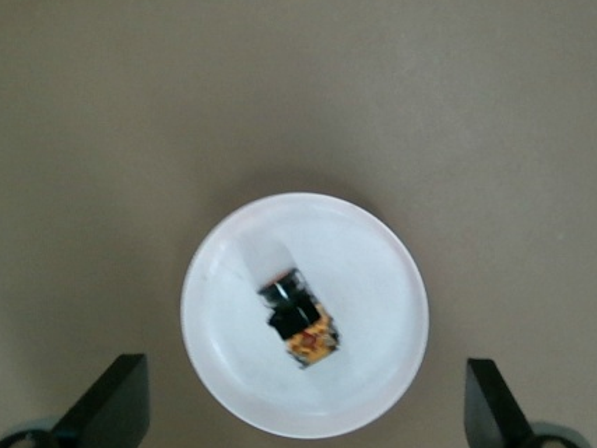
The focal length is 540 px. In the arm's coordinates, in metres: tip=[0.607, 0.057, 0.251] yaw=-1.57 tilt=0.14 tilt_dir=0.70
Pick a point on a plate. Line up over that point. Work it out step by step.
Plate: at (372, 256)
Going straight down, the gripper lands at: (359, 250)
Error right in the picture ~ 0.010 m
Error up in the picture ~ -0.005 m
Picture right, in the arm's axes = (cos(yaw), sin(yaw)) = (cos(-1.57), sin(-1.57)) = (0.001, -1.000)
Picture up, in the arm's axes = (-sin(yaw), cos(yaw)) = (1.000, 0.001)
Move = error right * picture right + error up * picture up = 0.010 * (0.001, -1.000) + (-0.005) * (1.000, 0.001) = (-0.005, -0.010) m
New position = tip + move = (0.607, 0.057) + (-0.005, -0.010) = (0.602, 0.047) m
Length of the move = sqrt((-0.005)**2 + (-0.010)**2) = 0.011 m
Lined up to begin with (within 0.02 m)? 0.011 < 0.02, so yes
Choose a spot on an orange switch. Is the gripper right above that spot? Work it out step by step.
Orange switch: at (299, 317)
Going straight down, the gripper lands at: (359, 250)
Error right in the picture ~ -0.042 m
Error up in the picture ~ -0.045 m
Picture right, in the arm's axes = (cos(yaw), sin(yaw)) = (cos(-1.57), sin(-1.57)) = (0.001, -1.000)
Picture up, in the arm's axes = (-sin(yaw), cos(yaw)) = (1.000, 0.001)
Move = error right * picture right + error up * picture up = -0.042 * (0.001, -1.000) + (-0.045) * (1.000, 0.001) = (-0.045, 0.042) m
New position = tip + move = (0.607, 0.057) + (-0.045, 0.042) = (0.562, 0.099) m
Length of the move = sqrt((-0.045)**2 + 0.042**2) = 0.062 m
Lined up (within 0.02 m)? 0.062 >= 0.02, so no
